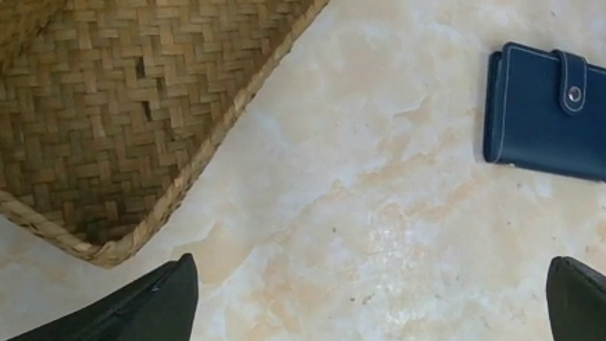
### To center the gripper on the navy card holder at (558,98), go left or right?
Right.

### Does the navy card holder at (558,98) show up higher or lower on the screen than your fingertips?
The navy card holder at (558,98) is higher in the shot.

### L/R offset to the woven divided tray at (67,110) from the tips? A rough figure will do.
That's 15 cm left.

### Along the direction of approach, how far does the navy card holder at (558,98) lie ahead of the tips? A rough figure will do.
Close to 22 cm.

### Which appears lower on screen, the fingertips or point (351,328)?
Point (351,328) is lower in the image.

